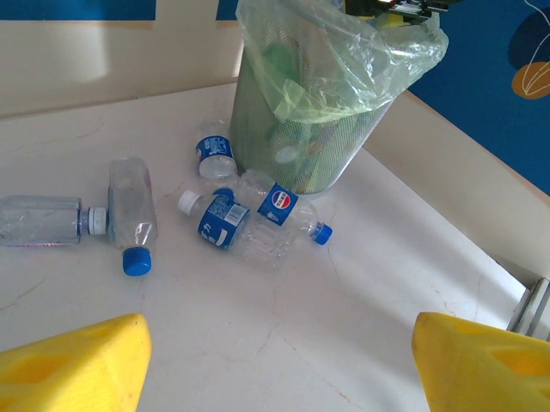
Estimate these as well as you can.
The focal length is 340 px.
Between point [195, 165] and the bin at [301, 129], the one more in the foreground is the bin at [301, 129].
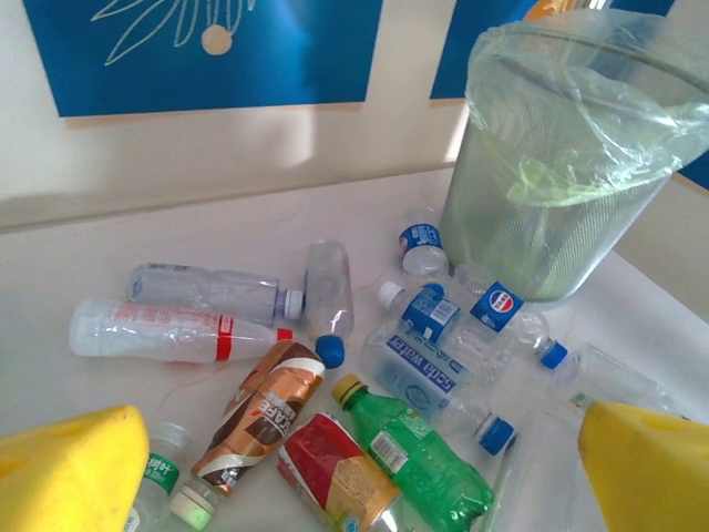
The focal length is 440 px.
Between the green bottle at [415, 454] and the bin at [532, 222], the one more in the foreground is the green bottle.
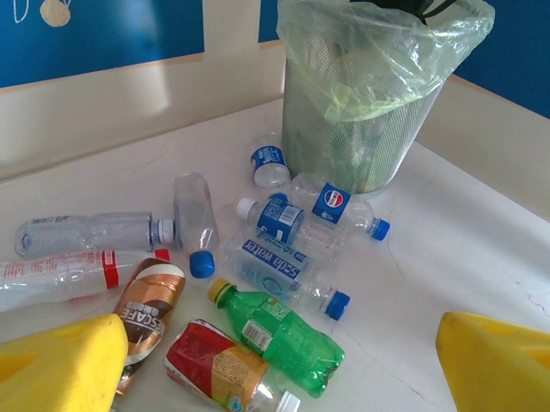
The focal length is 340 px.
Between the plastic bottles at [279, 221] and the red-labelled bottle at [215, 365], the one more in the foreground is the red-labelled bottle.
